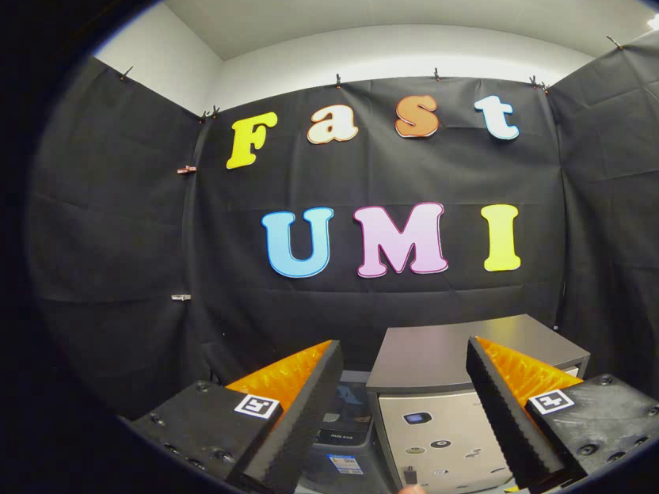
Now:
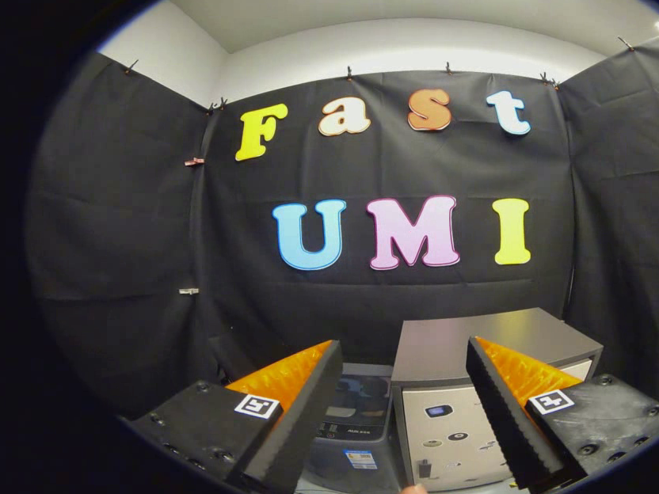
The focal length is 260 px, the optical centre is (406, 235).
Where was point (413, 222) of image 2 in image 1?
[400, 229]
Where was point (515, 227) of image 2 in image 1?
[504, 233]
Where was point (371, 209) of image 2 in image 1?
[358, 217]
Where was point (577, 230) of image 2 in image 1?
[567, 235]
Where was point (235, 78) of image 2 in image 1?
[228, 86]
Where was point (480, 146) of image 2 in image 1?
[468, 151]
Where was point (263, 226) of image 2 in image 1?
[253, 233]
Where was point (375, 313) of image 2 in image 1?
[362, 320]
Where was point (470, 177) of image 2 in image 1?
[457, 184]
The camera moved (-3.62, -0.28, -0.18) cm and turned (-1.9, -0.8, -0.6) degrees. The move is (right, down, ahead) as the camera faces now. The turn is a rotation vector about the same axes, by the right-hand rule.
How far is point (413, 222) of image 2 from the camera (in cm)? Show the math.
Match in image 1: (400, 229)
Lens distortion: small
Without the rotation = (400, 229) rotated by (1.9, 0.8, 0.6) degrees = (404, 220)
Parallax in x = 404 − 413 = -9 px, too small to triangulate
Estimated depth ≈ 103.0 cm
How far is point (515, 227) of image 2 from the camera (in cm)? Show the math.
Match in image 1: (504, 233)
Lens distortion: too large to triangulate
Estimated depth ≈ 101.0 cm
